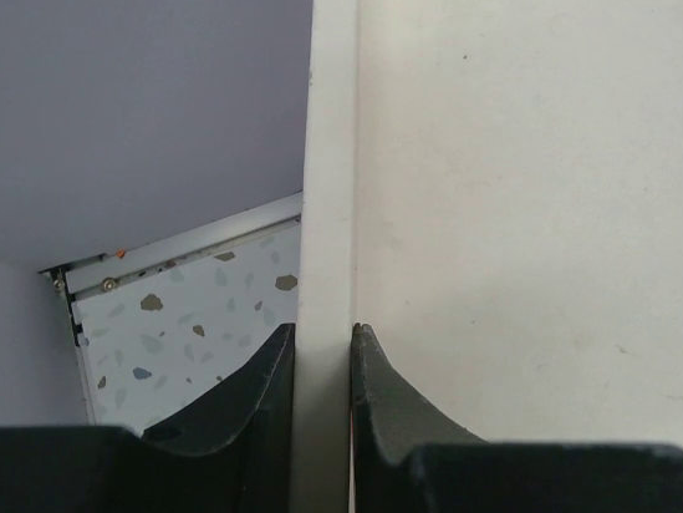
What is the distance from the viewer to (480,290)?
158 mm

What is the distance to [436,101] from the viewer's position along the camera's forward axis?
0.178 metres

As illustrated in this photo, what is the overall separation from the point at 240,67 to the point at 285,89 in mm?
37

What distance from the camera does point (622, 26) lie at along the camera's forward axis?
185mm

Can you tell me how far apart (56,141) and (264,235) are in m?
0.179

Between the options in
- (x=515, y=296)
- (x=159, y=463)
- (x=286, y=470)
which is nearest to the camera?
(x=159, y=463)

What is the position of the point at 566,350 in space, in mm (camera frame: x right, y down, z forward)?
(72, 30, 153)

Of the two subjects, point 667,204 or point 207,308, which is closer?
point 667,204

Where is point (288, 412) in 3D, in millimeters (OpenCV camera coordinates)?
(-11, 32, 100)

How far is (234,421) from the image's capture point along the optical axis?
2.98 inches

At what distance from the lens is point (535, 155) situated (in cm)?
17.1

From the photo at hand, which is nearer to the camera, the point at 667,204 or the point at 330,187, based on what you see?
the point at 330,187

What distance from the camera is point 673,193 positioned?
0.167 meters

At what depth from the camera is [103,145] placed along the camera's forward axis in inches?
12.23

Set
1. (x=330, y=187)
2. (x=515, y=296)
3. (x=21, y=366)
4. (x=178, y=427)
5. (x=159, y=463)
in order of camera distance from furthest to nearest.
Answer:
1. (x=21, y=366)
2. (x=515, y=296)
3. (x=330, y=187)
4. (x=178, y=427)
5. (x=159, y=463)

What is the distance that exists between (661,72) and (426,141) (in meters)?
0.096

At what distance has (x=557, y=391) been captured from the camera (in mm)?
150

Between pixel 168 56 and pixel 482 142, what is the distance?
18.3cm

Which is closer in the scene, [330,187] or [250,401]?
[250,401]

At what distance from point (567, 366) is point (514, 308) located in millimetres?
24

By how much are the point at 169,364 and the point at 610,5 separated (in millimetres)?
377

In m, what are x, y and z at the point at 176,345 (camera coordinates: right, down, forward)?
(-0.137, 0.074, 0.404)

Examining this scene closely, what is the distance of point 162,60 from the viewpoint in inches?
10.38
